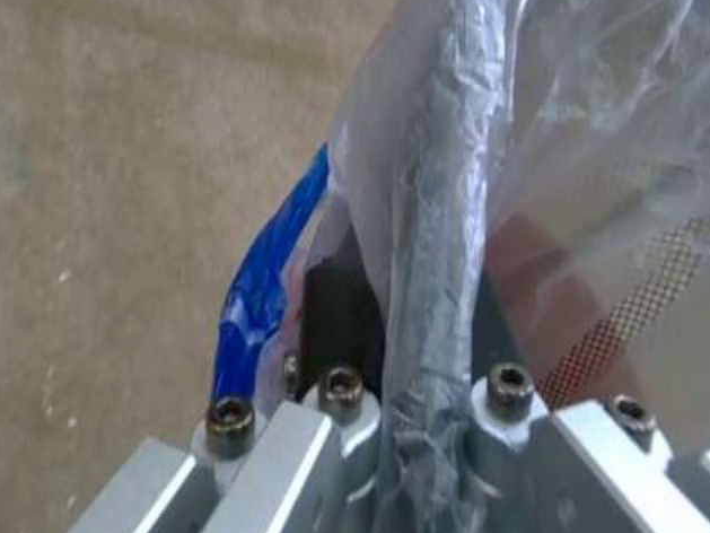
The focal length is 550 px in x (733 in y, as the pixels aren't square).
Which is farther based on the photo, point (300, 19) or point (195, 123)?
point (300, 19)

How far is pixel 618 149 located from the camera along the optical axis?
6.46 inches

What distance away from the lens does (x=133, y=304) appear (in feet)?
1.77

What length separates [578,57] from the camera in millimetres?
142

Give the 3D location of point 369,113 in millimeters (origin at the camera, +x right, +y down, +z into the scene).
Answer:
(3, -26, 123)

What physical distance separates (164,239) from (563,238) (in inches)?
19.02

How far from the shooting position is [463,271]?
9.9 cm

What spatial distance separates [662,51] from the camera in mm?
144

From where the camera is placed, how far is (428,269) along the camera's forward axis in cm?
9.8

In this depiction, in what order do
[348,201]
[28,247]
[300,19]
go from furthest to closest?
[300,19], [28,247], [348,201]

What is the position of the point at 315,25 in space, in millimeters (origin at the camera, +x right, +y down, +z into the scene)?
(-64, -295, 892)

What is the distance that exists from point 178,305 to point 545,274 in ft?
1.43

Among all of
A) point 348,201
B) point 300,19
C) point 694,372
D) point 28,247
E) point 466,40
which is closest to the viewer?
point 466,40

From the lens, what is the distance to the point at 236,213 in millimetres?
645

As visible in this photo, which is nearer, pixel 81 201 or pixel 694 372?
pixel 694 372

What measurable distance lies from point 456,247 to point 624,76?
0.08 m

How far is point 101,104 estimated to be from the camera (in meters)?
0.63

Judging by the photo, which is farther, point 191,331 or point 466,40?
point 191,331

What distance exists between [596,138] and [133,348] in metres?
0.46

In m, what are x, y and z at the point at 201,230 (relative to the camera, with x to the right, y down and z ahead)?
(-0.172, -0.030, 0.613)

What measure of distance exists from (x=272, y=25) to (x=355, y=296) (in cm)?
78.9

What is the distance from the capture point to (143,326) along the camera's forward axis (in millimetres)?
533

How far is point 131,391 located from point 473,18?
1.545ft
